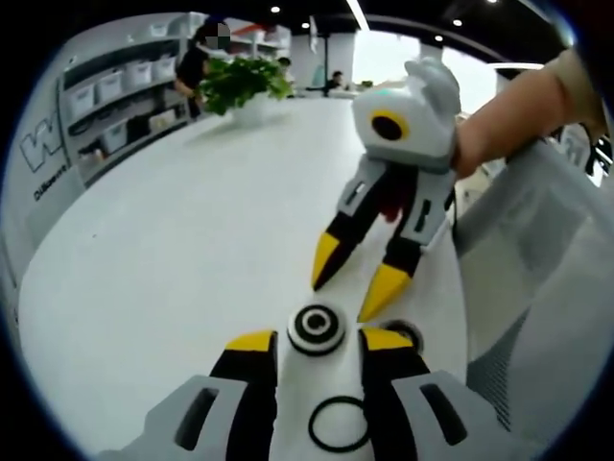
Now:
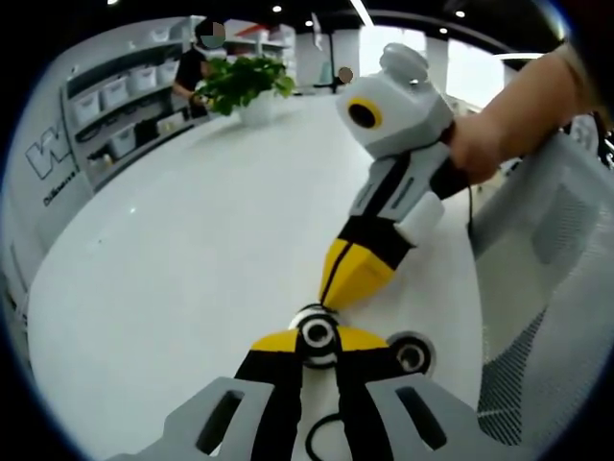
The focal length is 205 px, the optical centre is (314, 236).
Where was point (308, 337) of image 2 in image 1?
[307, 326]
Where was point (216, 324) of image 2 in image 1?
[217, 314]
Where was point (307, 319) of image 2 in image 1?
[306, 309]
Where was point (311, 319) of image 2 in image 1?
[310, 309]
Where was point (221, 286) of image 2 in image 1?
[221, 279]
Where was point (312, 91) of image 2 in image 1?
[304, 94]
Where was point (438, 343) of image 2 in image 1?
[425, 330]
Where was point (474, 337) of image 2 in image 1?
[458, 327]
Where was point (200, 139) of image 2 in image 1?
[194, 137]
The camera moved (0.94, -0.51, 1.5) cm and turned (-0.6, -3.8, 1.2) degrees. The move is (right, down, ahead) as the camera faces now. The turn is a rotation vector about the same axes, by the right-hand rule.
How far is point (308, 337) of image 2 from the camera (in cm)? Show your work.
In image 1: (307, 326)
Lens distortion: too large to triangulate
Depth: about 11.9 cm
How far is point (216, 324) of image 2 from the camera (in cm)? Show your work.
In image 1: (217, 314)
Lens distortion: too large to triangulate
Depth: about 14.4 cm
